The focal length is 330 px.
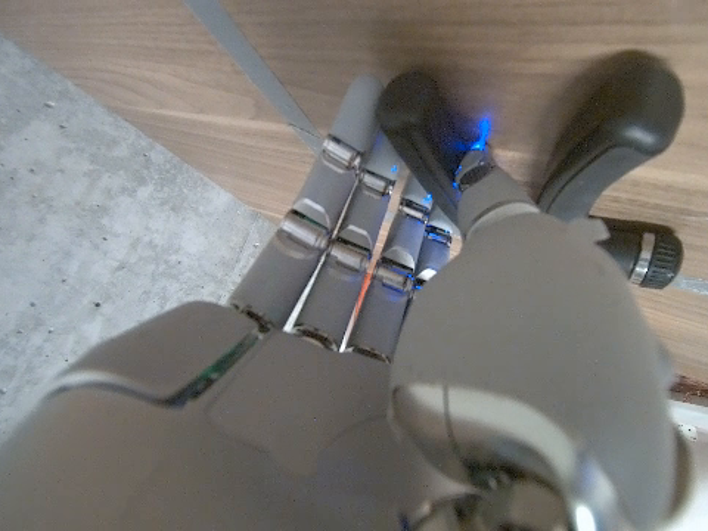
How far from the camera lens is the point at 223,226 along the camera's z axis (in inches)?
16.59

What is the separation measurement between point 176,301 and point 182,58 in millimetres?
281

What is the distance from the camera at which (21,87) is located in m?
0.269

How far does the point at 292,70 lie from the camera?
0.470ft

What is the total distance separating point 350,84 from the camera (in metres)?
0.124

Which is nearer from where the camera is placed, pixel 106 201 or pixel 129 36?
pixel 129 36

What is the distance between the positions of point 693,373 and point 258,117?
45.2 centimetres

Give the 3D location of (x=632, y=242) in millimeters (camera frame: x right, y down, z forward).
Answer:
(114, -9, 121)

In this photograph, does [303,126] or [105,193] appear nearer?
[303,126]

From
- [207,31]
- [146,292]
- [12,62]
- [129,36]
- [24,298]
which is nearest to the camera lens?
[207,31]

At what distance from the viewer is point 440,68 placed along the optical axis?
0.347ft

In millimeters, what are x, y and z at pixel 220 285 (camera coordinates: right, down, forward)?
(-164, 24, 437)

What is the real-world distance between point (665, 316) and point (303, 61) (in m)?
0.266

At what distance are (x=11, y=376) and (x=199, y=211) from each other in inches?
7.81

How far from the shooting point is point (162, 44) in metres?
0.171

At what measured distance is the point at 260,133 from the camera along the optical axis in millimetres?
217

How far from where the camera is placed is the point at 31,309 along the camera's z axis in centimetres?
30.2

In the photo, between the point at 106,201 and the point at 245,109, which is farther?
the point at 106,201

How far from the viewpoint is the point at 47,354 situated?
31.8cm

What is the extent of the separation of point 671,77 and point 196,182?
39.7cm

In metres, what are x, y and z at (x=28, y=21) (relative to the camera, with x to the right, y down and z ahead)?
(-0.180, -0.127, 0.214)

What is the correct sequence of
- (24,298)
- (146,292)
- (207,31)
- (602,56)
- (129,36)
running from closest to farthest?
1. (602,56)
2. (207,31)
3. (129,36)
4. (24,298)
5. (146,292)

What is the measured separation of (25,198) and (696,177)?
406 mm
